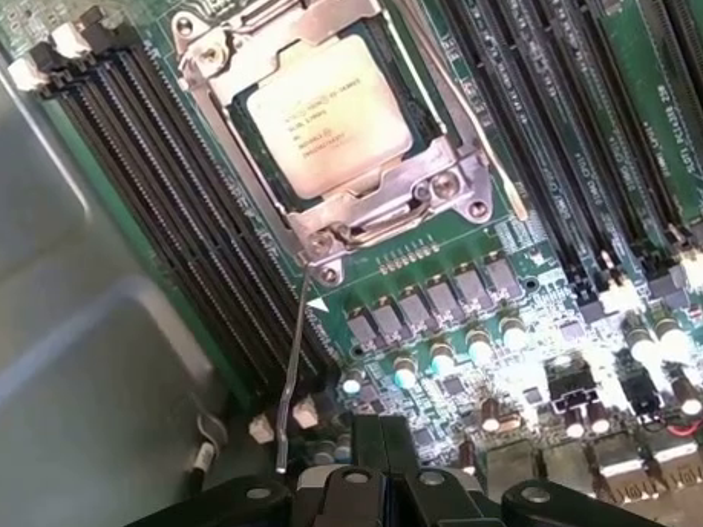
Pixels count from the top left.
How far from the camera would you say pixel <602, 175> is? 18.2 centimeters.
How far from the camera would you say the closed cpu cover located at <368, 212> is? 19.5 centimeters.
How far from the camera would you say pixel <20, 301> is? 17.2 centimeters.
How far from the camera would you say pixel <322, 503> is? 10.1 centimeters.
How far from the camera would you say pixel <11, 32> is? 19.9 centimeters.
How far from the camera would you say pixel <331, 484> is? 10.7 centimeters.
